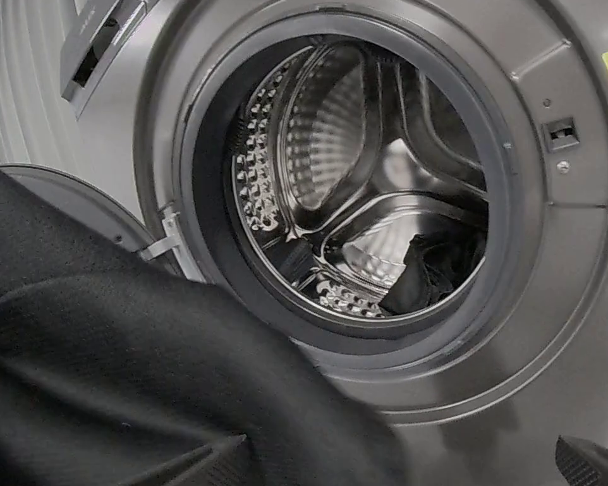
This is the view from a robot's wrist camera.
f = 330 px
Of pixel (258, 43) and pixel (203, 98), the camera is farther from pixel (203, 98).
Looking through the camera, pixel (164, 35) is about 28.8 centimetres away.
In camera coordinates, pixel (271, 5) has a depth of 23.6 centimetres.
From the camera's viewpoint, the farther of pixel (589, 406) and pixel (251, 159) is pixel (251, 159).
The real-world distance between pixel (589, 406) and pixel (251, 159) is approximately 46.2 centimetres.
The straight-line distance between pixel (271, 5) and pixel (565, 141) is 23.8 centimetres.
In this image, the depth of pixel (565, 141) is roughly 15.8 centimetres.
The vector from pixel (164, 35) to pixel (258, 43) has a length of 11.6 centimetres.
